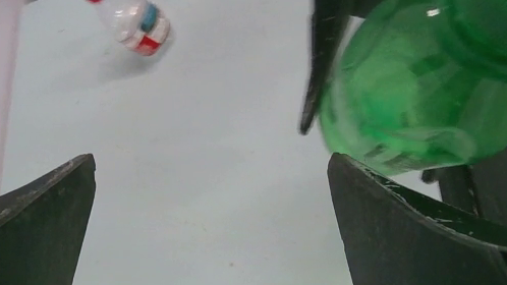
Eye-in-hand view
If this photo were flipped top-to-bottom, on which side would the green bottle at (433, 86) appear, left or right? right
Would the right arm have the shorter reach to the green bottle at (433, 86), if arms stood at the photo's left and right edges? yes
